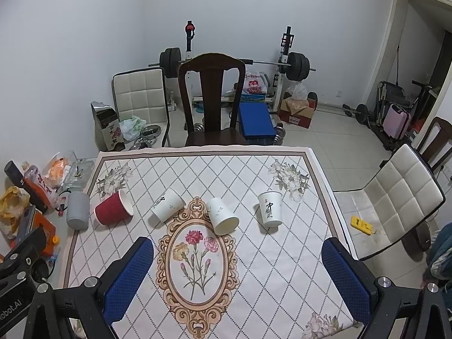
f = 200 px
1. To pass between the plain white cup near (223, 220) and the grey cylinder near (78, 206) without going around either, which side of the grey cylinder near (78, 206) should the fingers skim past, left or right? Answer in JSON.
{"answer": "right"}
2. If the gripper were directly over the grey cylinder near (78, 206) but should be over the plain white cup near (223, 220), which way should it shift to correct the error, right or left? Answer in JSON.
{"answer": "right"}
